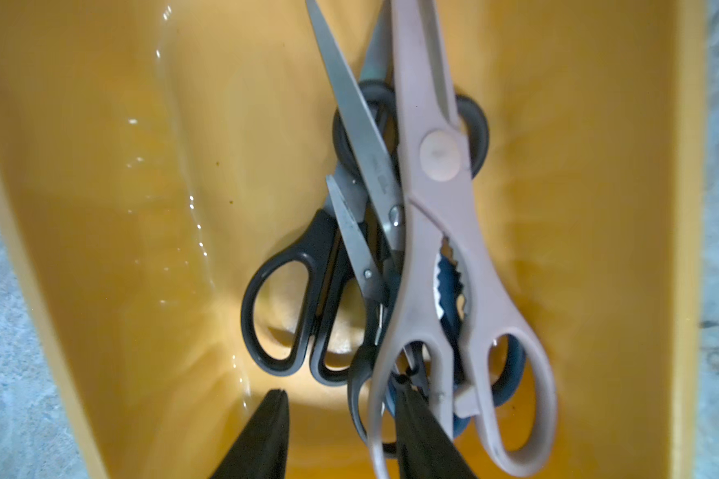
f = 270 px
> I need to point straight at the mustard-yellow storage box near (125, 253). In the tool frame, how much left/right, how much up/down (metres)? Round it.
Left: 0.08 m, up: 0.04 m.
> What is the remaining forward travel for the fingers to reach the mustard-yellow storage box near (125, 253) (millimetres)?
~28 mm.
